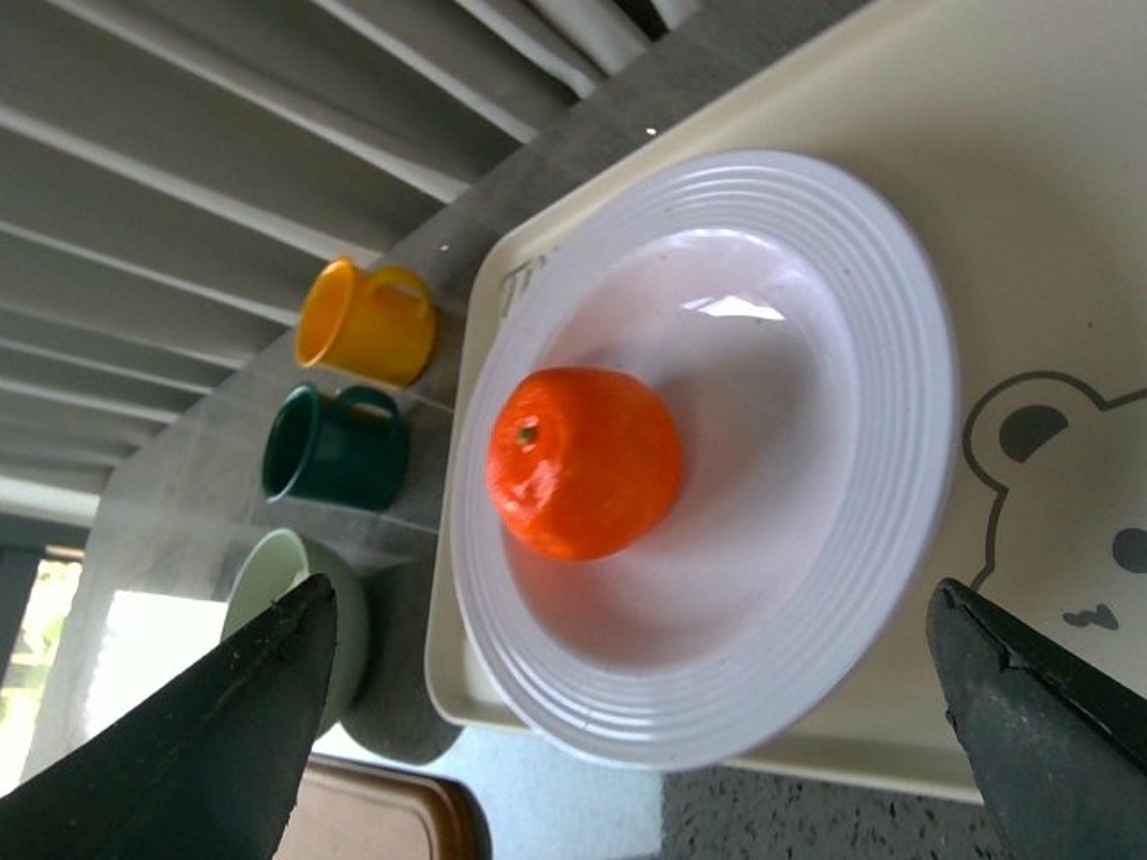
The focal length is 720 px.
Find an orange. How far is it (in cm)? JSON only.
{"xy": [583, 464], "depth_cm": 24.2}
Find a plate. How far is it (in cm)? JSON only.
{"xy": [750, 282], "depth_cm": 26.5}
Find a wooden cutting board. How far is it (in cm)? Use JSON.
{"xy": [355, 814], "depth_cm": 37.1}
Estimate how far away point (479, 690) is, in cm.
33.5
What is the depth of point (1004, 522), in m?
0.19
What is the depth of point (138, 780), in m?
0.06
